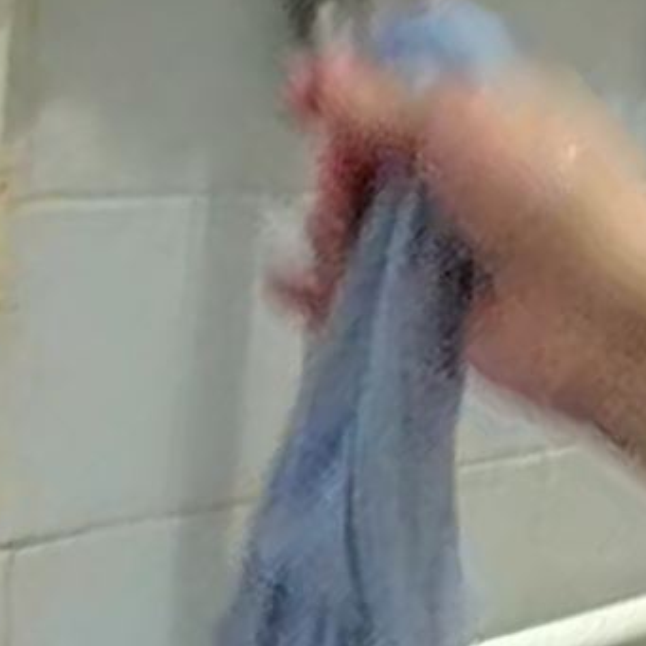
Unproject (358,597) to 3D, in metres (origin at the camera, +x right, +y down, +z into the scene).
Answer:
(0.010, 0.071, 0.387)

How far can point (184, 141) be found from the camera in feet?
2.05

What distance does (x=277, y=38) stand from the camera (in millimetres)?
617

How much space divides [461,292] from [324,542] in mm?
73

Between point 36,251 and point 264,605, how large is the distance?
26.6 cm

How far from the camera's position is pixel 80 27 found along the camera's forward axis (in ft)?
1.91

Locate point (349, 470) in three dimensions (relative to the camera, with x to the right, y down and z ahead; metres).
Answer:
(0.007, 0.036, 0.368)

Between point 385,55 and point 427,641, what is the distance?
156 millimetres

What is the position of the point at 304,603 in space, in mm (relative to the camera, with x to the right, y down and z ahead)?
(-5, 73, 391)

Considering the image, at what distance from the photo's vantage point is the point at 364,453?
368mm

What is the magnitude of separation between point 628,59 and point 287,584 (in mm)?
480

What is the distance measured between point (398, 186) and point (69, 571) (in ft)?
1.28

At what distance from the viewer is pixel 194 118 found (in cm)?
62.2

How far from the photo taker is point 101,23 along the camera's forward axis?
1.924 feet

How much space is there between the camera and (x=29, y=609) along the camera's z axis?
70.2cm

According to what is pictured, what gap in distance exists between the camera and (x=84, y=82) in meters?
0.59

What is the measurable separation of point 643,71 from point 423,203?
466 mm

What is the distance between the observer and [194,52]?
1.994 feet
